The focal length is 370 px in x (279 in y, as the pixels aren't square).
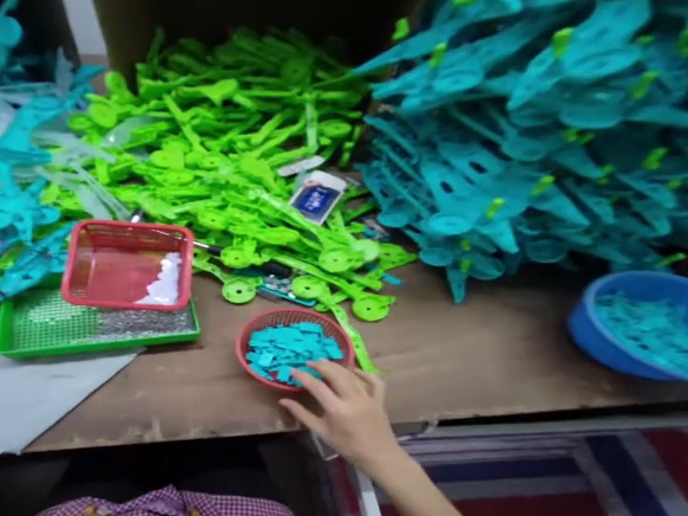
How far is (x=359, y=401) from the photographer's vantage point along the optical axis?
368 mm

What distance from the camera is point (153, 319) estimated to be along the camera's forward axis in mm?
423

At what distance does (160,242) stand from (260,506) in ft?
1.60

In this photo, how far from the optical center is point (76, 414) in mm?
314

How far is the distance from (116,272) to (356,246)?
33.9 cm

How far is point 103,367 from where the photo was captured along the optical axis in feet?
1.21

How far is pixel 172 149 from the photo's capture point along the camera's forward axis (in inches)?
25.06

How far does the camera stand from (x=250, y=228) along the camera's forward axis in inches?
21.73

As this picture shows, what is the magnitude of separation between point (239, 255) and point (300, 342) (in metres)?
0.18

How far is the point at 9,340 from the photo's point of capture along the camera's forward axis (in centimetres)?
33.7

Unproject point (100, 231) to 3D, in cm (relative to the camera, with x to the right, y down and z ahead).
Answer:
(-31.3, -5.9, 45.0)

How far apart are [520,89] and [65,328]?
0.56 metres

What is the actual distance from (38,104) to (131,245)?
35.6 centimetres

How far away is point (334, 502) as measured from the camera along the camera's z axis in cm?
79.1

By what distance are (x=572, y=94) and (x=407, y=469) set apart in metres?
0.51

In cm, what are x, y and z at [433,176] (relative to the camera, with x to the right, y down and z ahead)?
(9.9, -12.7, 58.8)

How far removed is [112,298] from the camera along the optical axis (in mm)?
412

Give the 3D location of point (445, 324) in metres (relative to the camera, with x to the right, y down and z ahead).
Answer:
(0.135, 0.126, 0.587)
